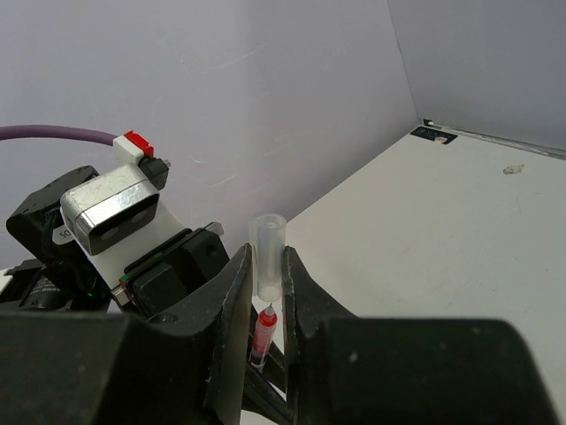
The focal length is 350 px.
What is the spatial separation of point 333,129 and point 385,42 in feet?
0.68

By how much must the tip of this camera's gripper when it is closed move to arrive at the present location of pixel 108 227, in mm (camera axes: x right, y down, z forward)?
(-83, -12, 26)

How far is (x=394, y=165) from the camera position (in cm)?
73.4

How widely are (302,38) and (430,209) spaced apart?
398 mm

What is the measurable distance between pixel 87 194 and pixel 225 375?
142 millimetres

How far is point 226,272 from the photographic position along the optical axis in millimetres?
113

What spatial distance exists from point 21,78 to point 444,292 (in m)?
0.69

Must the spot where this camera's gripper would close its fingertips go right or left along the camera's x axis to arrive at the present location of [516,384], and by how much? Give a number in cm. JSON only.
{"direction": "right", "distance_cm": 2.7}

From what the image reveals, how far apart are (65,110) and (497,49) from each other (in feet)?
2.35

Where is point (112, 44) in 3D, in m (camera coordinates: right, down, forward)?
(-0.270, -0.273, 0.542)

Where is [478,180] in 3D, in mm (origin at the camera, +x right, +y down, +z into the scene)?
(339, -65, 596)

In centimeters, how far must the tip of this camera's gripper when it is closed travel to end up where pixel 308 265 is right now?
49.0

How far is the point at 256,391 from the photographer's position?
0.20 metres

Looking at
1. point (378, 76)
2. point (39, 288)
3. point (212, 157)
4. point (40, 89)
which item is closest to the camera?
point (39, 288)

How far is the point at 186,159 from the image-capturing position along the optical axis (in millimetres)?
661

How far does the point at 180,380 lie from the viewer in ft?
0.16

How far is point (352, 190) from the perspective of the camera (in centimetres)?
73.7

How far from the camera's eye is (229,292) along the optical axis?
9.5 centimetres

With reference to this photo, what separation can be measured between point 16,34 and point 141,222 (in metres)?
0.49

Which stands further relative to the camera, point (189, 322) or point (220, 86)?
point (220, 86)

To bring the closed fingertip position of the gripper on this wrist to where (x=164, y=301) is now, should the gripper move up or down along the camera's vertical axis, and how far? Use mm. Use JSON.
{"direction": "down", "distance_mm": 31}

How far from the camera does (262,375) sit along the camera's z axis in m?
0.20

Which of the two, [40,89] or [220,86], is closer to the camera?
[40,89]

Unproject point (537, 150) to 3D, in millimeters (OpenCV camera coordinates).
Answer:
(439, -116, 592)

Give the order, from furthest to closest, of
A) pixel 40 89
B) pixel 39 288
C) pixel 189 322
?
pixel 40 89
pixel 39 288
pixel 189 322

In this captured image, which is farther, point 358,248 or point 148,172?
point 358,248

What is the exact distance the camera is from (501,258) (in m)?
0.47
